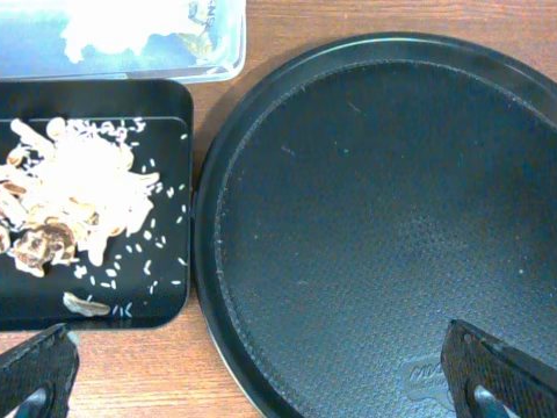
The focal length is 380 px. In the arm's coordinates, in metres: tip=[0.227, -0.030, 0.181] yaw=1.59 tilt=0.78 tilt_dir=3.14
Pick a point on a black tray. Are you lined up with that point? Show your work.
Black tray: pixel (8, 300)
Spot straight below the gripper: (255, 339)
Offset right in the image ≈ -0.183 m
Offset up in the image ≈ 0.026 m
Image right, in the arm's axes = (cos(yaw), sin(yaw)) = (cos(1.59), sin(1.59)) = (-0.019, 1.000)
Image up, in the arm's axes = (-sin(yaw), cos(yaw)) = (-1.000, -0.019)
Move = offset right × image right + offset up × image up = -0.183 × (-0.019, 1.000) + 0.026 × (-1.000, -0.019) = (-0.023, -0.183) m
New position = tip + move = (0.227, -0.030) + (-0.023, -0.183) = (0.204, -0.213) m
Length of the move = √((-0.023)² + (-0.183)²) = 0.184 m
Lined up (within 0.02 m)? 0.184 ≥ 0.02, so no
